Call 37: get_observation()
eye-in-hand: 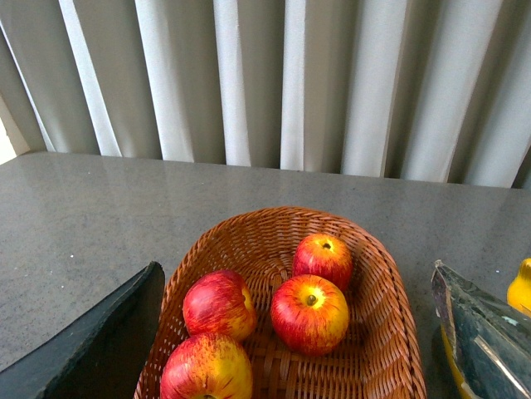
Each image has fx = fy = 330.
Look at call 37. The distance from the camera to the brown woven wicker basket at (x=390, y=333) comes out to 30.1 centimeters.
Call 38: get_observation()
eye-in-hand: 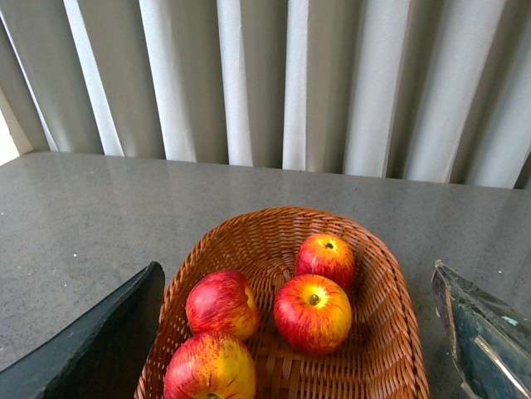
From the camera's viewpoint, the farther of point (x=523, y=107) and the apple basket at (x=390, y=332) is point (x=523, y=107).
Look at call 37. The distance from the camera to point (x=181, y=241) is 50.7 centimeters.
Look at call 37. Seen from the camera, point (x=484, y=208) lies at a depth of 58.0 centimeters.
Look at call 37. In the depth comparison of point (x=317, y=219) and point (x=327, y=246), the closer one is point (x=327, y=246).
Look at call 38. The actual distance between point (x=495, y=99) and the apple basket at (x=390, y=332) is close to 52.2 centimeters.
